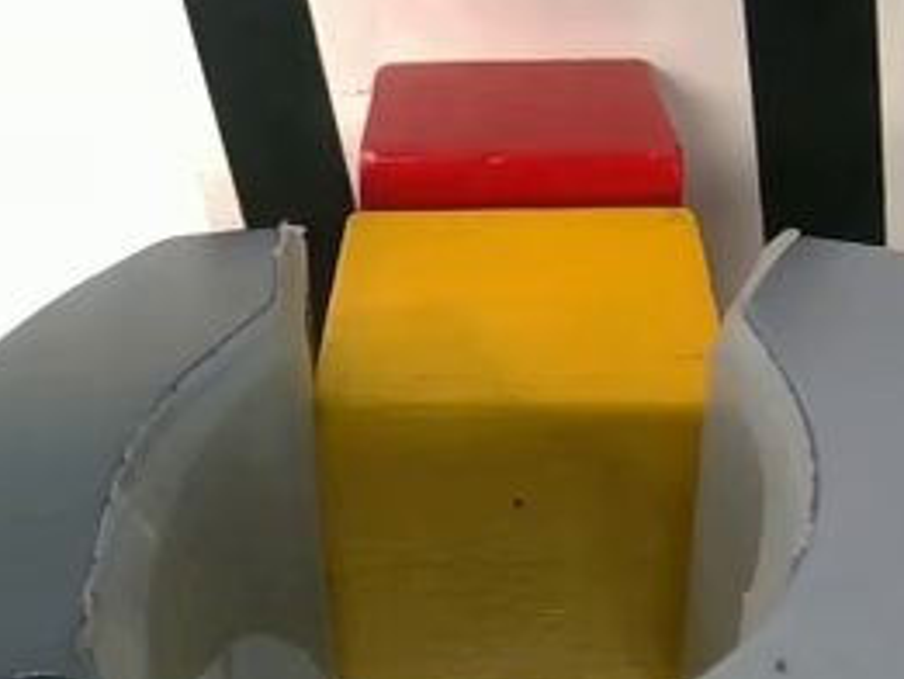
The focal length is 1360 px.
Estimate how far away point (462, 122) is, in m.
0.176
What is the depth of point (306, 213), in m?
0.216
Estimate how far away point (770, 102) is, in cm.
20.0
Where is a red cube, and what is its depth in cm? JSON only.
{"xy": [517, 129], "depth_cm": 17.3}
